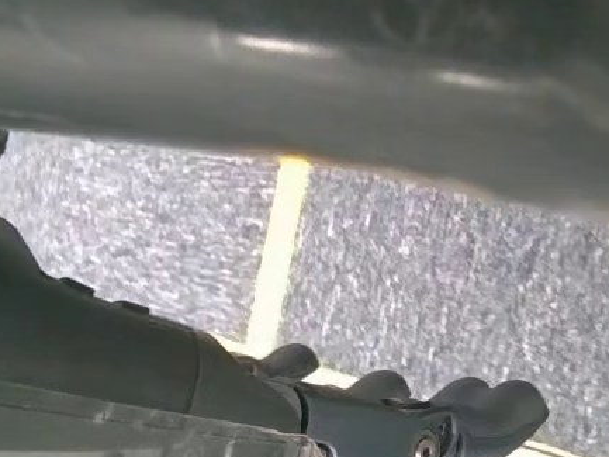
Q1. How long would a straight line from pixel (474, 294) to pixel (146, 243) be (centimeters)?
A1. 50.2 centimetres

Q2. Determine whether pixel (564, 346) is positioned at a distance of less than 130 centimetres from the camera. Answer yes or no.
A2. Yes

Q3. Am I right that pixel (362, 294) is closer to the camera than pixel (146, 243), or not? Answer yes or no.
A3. Yes

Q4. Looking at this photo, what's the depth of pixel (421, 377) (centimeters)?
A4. 62.6 centimetres

